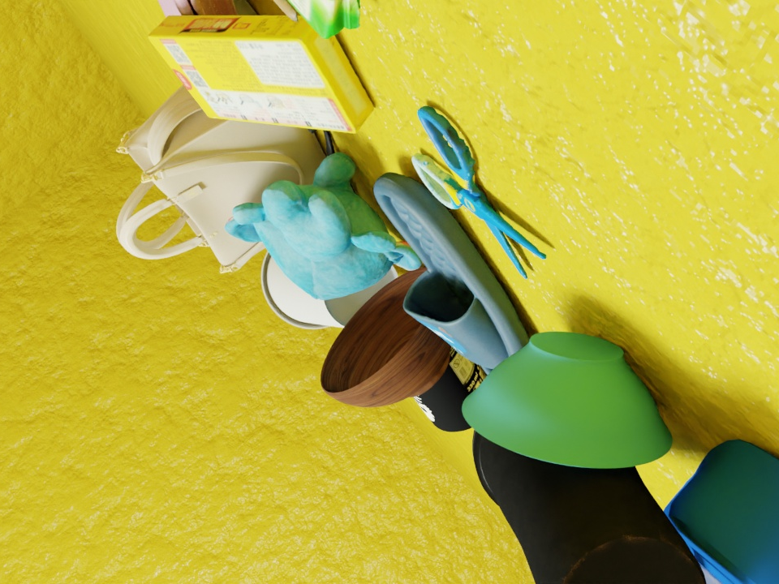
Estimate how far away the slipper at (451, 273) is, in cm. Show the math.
Edges: (375, 180), (498, 365)
True size across the line of sight ≈ 16.7 cm
Apparent size = √((498 - 375)² + (365 - 180)²) = 222 px
Focal length ≈ 740 px
Depth = focal length × true size / apparent size = 740 × 16.7 / 222 = 55.7 cm
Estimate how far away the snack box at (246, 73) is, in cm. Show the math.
Edges: (161, 57), (358, 79)
True size across the line of sight ≈ 13.4 cm
Apparent size = √((358 - 161)² + (79 - 57)²) = 198 px
Depth = focal length × true size / apparent size = 740 × 13.4 / 198 = 50.1 cm
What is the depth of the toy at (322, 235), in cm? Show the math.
Edges: (276, 181), (353, 294)
True size across the line of sight ≈ 11.9 cm
Apparent size = √((353 - 276)² + (294 - 181)²) = 137 px
Depth = focal length × true size / apparent size = 740 × 11.9 / 137 = 64.3 cm
